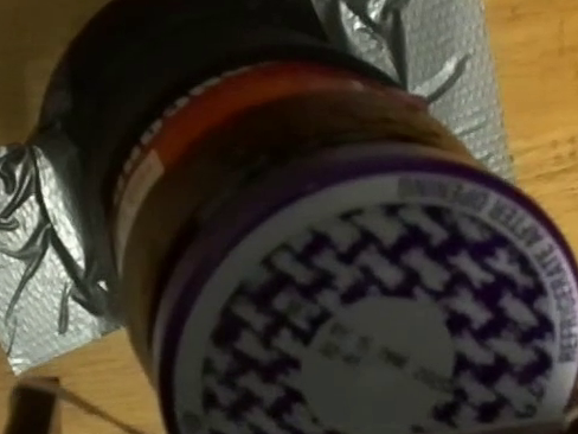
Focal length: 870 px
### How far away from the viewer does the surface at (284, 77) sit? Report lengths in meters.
0.171 meters

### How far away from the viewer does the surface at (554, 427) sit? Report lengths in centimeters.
15.0 centimeters

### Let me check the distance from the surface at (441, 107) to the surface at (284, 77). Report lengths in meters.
0.113 meters

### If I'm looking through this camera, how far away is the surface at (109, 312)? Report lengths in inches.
10.6 inches

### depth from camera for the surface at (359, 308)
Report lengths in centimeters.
13.3 centimeters

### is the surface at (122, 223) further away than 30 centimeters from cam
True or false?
false

